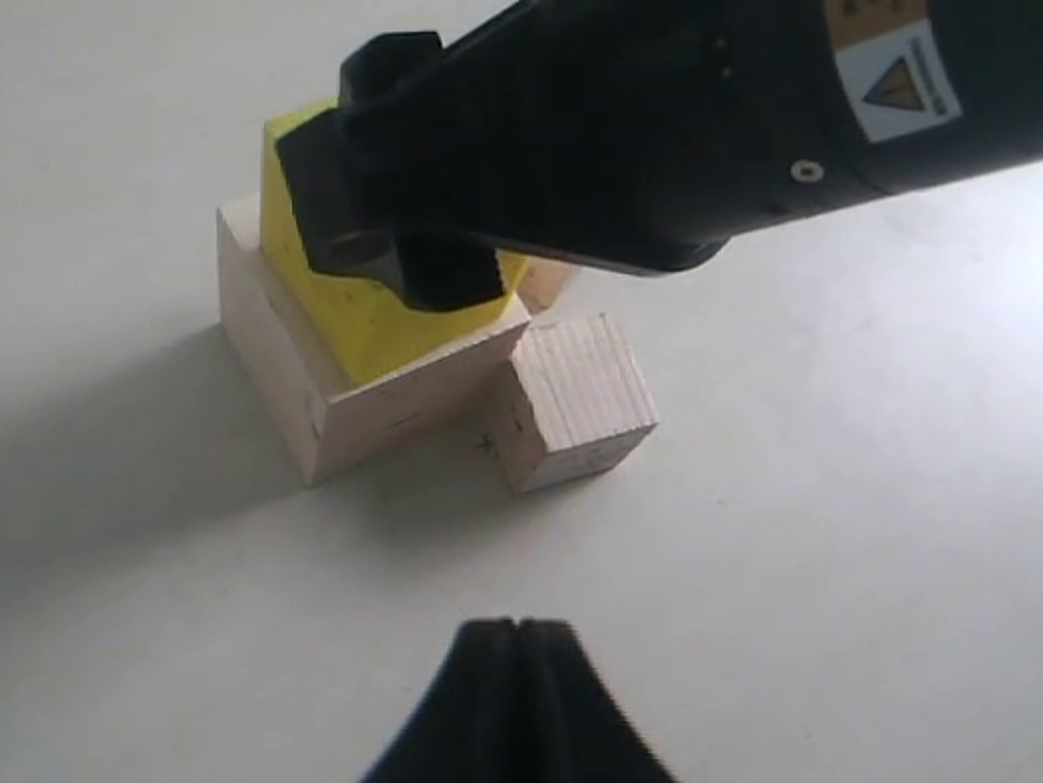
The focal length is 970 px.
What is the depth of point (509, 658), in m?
0.103
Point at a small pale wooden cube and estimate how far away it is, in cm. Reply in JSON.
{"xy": [569, 408], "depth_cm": 36.3}
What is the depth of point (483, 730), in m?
0.089
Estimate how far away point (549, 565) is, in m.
0.390
